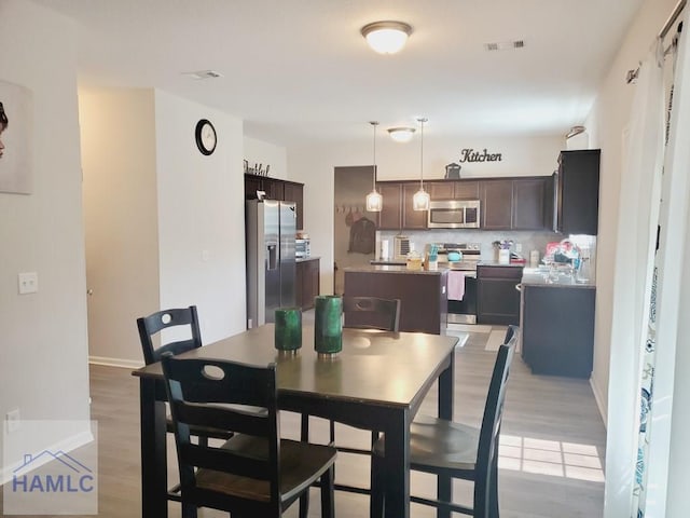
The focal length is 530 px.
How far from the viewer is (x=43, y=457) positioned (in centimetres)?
312

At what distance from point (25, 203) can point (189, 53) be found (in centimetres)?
165

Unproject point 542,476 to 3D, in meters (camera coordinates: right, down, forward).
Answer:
(1.10, 1.21, 2.94)

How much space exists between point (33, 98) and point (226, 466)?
2471 millimetres

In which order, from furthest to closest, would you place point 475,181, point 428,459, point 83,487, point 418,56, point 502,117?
point 475,181, point 502,117, point 418,56, point 83,487, point 428,459

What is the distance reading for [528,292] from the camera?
487 cm

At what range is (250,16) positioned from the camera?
3217 millimetres

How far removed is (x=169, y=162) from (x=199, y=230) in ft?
2.67

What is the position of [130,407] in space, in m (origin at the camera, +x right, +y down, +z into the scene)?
(-1.63, 1.13, 4.02)

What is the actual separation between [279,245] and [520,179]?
3.50m

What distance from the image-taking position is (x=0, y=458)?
286 cm

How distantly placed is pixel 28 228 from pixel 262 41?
1917 millimetres

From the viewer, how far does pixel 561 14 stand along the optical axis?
126 inches

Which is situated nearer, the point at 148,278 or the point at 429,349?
the point at 429,349

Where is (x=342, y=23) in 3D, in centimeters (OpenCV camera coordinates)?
(-2, -147, 331)

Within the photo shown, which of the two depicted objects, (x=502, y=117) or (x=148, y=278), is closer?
(x=148, y=278)

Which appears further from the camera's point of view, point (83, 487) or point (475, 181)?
point (475, 181)

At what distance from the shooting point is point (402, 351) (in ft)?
7.67

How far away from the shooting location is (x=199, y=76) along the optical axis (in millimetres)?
4465

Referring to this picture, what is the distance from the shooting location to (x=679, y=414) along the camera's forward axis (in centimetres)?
157

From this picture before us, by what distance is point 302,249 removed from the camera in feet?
26.3

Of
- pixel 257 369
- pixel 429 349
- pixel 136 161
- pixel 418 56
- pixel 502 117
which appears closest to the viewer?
pixel 257 369

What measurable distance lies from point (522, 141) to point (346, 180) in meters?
3.15
